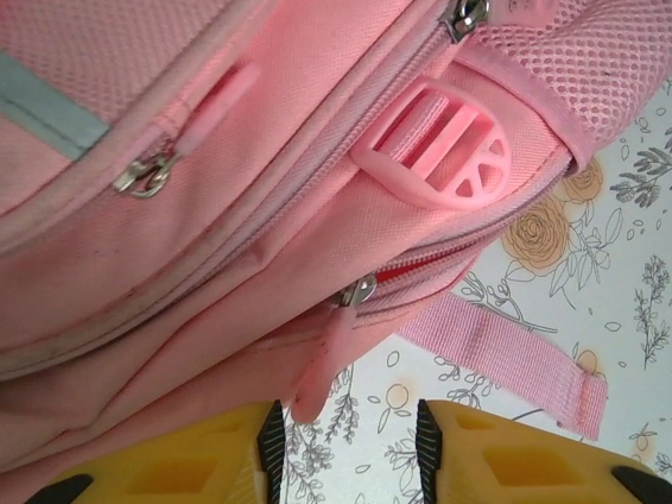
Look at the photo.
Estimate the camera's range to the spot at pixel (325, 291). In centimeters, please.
11.8
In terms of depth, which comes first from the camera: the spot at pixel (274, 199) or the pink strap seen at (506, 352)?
spot at pixel (274, 199)
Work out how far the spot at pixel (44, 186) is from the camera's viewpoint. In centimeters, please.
8.7
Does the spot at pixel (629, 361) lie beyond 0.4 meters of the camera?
No.
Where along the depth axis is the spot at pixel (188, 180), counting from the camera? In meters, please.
0.104
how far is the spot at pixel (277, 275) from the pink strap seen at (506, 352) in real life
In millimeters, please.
115
